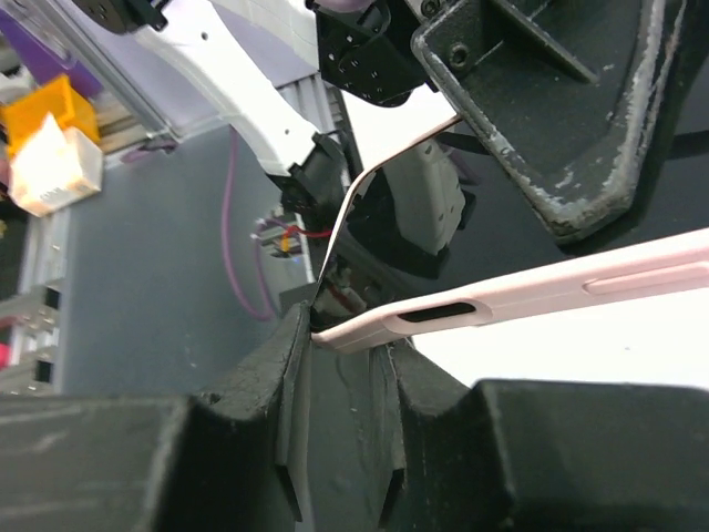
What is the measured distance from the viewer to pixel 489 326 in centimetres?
51.1

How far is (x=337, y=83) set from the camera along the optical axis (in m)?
0.267

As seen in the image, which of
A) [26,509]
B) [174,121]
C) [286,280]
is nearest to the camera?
[26,509]

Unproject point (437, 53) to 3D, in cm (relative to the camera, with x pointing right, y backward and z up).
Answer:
(2.3, -11.9, 5.8)

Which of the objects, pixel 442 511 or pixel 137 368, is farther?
pixel 137 368

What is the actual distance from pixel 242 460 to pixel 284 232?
60.1cm

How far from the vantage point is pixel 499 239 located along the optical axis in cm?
8.8

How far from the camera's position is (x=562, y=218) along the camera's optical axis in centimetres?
7.4

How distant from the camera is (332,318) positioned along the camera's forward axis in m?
0.124

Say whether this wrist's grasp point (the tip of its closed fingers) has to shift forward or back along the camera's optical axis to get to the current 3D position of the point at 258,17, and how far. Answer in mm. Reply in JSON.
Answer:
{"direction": "forward", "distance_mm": 124}

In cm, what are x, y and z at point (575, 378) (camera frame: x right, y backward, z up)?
(23.9, -46.4, -12.2)

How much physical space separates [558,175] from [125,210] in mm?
797

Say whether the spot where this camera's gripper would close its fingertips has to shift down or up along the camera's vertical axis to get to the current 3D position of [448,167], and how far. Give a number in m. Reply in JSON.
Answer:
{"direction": "up", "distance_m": 0.045}

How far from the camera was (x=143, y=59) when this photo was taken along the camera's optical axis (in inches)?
25.41

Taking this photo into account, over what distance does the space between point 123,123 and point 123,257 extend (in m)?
0.299

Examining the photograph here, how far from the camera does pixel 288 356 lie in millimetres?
99

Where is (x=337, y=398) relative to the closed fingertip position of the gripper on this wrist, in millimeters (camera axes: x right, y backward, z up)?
(-15, -372, -141)

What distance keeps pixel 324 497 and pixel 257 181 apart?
460 mm

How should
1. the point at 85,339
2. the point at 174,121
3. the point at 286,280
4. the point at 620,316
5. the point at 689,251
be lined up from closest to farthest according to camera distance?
the point at 689,251
the point at 620,316
the point at 286,280
the point at 85,339
the point at 174,121

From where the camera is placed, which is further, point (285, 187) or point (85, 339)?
point (85, 339)

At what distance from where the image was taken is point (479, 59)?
11.8cm

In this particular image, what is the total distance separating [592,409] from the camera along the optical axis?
33 mm

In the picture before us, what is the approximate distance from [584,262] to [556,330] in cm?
46.5

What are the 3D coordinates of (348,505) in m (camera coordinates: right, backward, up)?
(-0.004, -0.471, -0.263)

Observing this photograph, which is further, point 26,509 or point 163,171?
point 163,171

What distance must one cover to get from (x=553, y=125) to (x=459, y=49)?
0.145ft

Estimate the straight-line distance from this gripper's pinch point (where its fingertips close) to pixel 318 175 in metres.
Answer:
0.380
